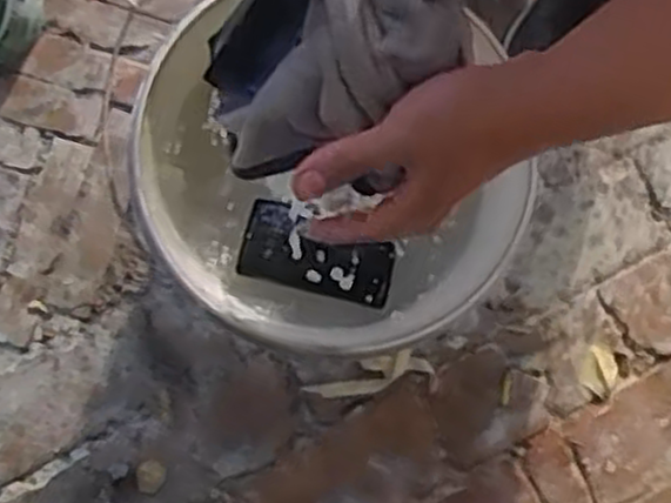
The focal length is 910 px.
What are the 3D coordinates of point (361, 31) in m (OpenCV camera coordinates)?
(0.013, -0.112, 0.452)

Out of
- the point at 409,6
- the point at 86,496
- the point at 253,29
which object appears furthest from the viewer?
the point at 86,496

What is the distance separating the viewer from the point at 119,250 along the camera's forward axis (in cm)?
102.8

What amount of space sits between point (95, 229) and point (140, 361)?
152 mm

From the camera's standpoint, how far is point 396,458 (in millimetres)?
1023

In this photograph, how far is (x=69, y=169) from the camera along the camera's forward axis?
1.016m

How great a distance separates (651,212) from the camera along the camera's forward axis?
104.3 centimetres

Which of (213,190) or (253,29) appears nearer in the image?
(253,29)

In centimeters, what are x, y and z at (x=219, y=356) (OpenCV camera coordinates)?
(-12.8, 11.4, 102.6)

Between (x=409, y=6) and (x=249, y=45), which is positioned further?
(x=249, y=45)

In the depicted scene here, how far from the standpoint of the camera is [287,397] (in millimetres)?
1033

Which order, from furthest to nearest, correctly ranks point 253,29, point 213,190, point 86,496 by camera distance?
point 86,496 → point 213,190 → point 253,29

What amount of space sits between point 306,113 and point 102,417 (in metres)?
0.611

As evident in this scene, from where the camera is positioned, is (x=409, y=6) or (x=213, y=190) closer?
(x=409, y=6)

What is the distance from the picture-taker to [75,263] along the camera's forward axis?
3.307 feet

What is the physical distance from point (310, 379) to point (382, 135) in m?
0.610

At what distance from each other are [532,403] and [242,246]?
43.1cm

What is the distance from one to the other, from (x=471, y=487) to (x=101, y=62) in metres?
0.625

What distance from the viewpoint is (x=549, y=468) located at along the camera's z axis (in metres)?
1.032

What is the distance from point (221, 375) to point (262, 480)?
0.119m

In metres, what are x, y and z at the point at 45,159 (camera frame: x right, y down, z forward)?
(-0.324, -0.104, 1.023)

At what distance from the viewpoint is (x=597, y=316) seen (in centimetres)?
103.7

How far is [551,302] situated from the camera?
3.427 feet
